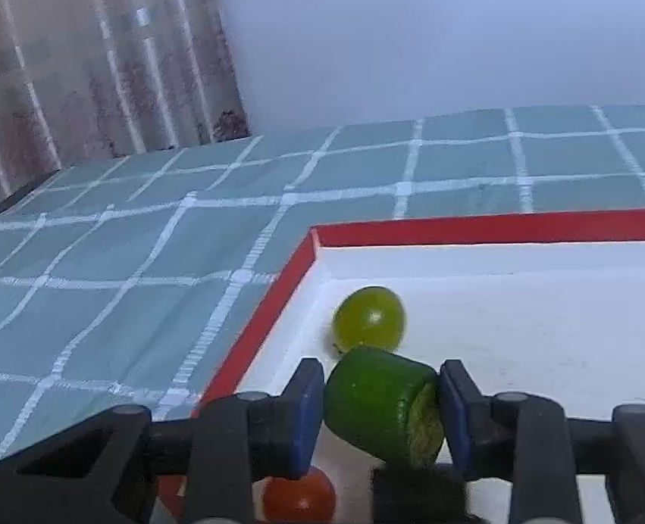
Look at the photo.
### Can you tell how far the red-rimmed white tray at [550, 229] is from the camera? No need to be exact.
27 centimeters

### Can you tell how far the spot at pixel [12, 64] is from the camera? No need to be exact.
80 centimeters

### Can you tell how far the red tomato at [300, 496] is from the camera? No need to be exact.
17 centimeters

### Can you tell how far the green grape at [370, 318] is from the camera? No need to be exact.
24 centimeters

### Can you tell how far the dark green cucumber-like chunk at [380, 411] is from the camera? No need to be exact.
14 centimeters

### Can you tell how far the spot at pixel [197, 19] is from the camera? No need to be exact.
118 centimeters

